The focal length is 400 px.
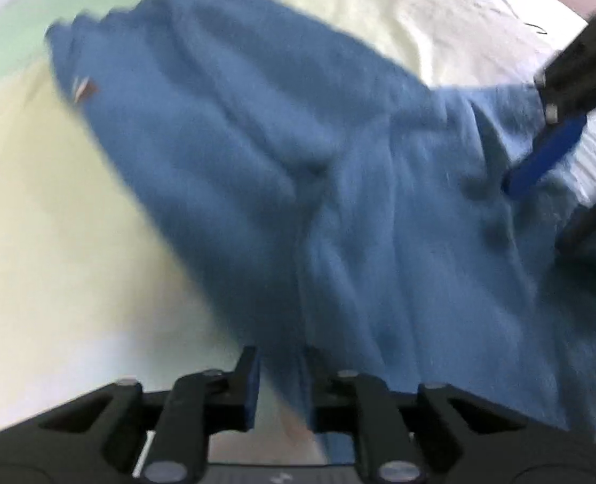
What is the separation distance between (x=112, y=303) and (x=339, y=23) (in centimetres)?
33.2

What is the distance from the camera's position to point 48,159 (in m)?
0.250

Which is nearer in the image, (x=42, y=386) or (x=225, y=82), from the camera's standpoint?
(x=42, y=386)

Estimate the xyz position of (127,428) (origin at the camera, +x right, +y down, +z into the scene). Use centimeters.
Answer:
(-3.7, 4.0, 7.5)

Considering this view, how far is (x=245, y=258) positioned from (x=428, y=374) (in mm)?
114

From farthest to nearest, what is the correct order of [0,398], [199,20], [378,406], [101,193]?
[199,20] → [101,193] → [0,398] → [378,406]

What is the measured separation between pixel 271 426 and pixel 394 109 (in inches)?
8.41

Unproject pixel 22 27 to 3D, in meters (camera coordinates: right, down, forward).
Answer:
(-0.334, -0.270, 0.352)

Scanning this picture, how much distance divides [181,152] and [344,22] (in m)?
0.241

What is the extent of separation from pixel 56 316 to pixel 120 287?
4.4cm

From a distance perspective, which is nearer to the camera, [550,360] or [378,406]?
[378,406]

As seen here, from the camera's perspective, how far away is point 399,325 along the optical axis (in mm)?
198

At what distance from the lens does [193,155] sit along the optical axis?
241mm

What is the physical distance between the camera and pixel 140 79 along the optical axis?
0.932ft

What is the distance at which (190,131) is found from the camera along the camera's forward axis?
9.81 inches

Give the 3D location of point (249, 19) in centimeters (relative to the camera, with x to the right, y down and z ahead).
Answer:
(-4.1, -20.1, 31.9)

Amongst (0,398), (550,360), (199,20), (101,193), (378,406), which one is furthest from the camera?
(199,20)

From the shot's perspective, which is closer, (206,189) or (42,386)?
(42,386)

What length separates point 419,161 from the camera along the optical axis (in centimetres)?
24.2

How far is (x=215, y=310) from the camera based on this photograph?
204 millimetres

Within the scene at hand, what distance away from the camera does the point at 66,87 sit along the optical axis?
27.9 cm

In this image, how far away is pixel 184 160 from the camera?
0.239m

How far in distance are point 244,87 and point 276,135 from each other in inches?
2.28
